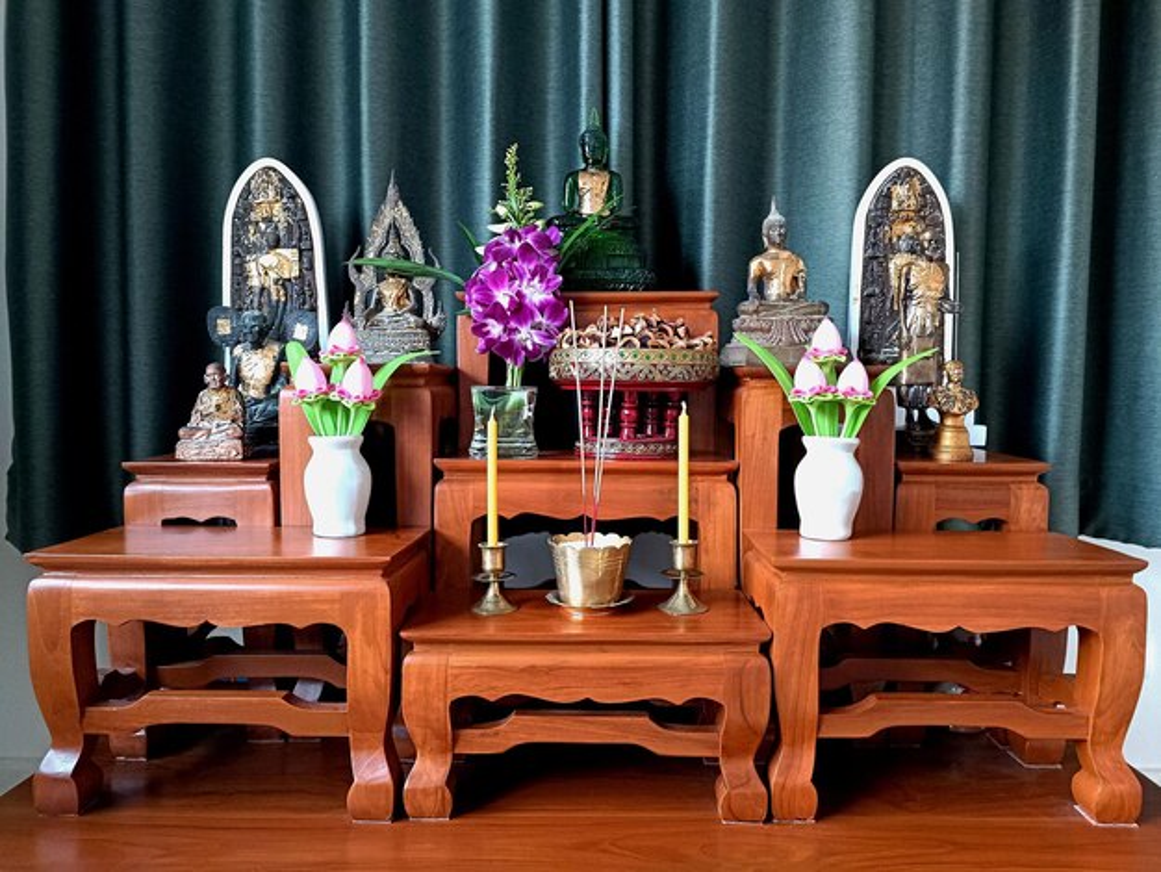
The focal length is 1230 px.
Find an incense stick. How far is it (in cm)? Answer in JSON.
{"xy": [579, 420], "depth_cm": 124.8}
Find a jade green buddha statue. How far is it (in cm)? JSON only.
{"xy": [614, 227], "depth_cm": 137.8}
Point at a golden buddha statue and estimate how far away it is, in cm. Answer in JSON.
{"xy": [774, 301], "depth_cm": 130.7}
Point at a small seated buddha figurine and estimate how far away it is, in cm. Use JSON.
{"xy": [390, 292], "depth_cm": 135.8}
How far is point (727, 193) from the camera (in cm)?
144.4
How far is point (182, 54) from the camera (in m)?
1.470
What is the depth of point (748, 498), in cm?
124.7
